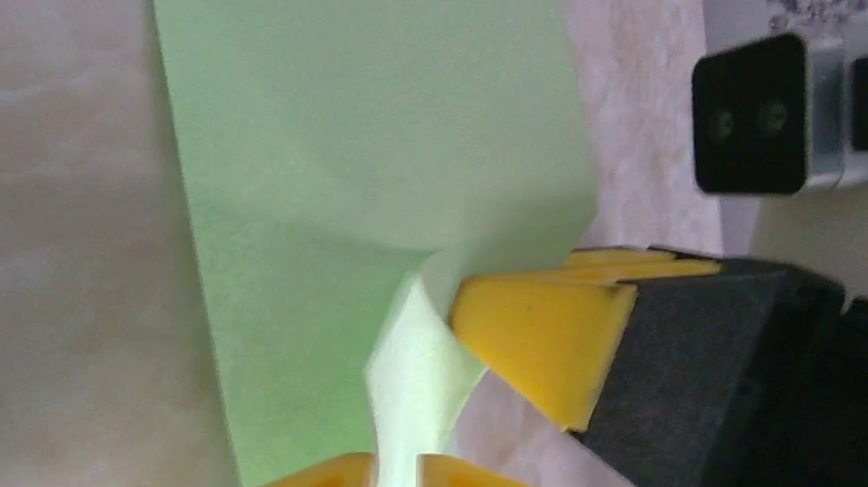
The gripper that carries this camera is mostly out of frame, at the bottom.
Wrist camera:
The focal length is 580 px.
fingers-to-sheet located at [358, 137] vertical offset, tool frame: 3.5 cm up
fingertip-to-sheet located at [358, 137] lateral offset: 1.1 cm left
